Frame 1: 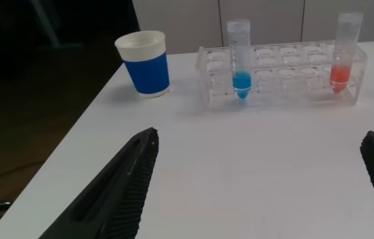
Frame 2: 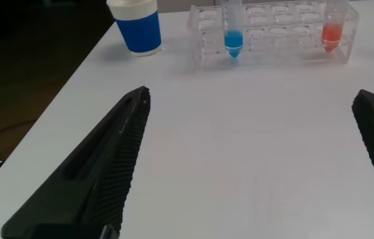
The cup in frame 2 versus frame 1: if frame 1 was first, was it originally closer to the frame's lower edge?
Yes.
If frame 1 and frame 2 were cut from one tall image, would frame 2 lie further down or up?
Down.
